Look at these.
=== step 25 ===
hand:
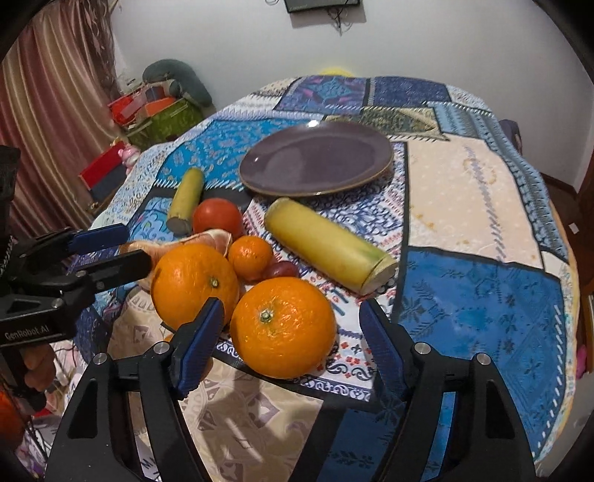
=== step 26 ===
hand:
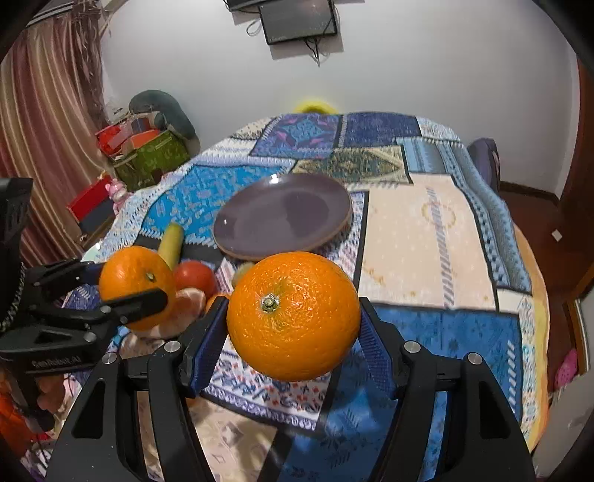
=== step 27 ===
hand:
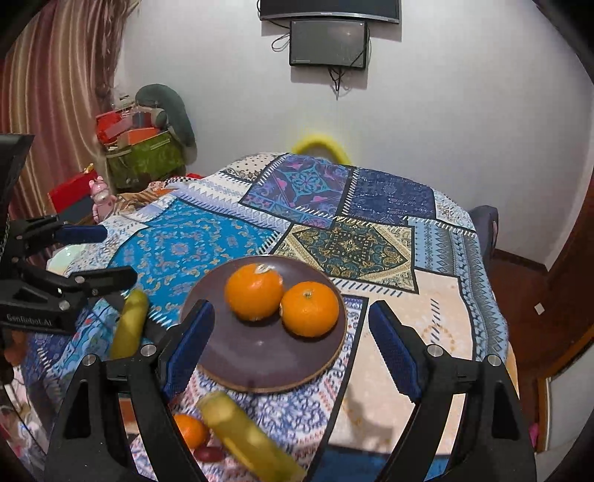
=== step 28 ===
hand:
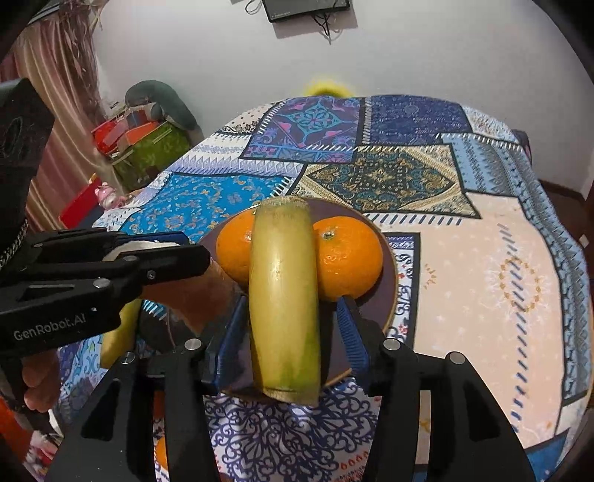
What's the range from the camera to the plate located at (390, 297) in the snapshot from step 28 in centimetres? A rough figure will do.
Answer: Estimated at 14 cm.
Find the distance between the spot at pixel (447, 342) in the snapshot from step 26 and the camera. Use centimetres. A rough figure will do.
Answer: That's 16 cm.
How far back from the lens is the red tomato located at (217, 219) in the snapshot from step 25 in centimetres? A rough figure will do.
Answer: Maybe 20 cm.
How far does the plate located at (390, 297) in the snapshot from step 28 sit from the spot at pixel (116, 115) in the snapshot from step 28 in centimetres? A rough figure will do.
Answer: ~210 cm
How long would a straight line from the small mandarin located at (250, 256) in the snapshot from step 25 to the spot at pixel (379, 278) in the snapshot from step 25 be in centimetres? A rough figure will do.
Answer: About 10 cm.
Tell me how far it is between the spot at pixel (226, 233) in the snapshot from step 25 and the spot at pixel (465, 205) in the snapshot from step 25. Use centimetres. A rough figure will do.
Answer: My estimate is 25 cm.
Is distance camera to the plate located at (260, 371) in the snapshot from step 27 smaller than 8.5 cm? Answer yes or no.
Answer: no
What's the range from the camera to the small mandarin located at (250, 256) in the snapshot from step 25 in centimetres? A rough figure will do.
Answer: The small mandarin located at (250, 256) in the snapshot from step 25 sits about 18 cm away.
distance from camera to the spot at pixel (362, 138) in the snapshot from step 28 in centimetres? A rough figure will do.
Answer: Roughly 36 cm.
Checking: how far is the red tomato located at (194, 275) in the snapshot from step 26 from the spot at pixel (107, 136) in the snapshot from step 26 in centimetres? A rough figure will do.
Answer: About 180 cm, straight-line.
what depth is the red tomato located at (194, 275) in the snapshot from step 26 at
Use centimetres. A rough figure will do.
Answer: The depth is 23 cm.
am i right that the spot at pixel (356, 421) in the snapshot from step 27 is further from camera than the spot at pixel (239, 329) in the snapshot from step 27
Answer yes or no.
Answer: no
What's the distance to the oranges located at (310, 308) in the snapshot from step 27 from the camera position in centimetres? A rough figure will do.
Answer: I'd say 23 cm.
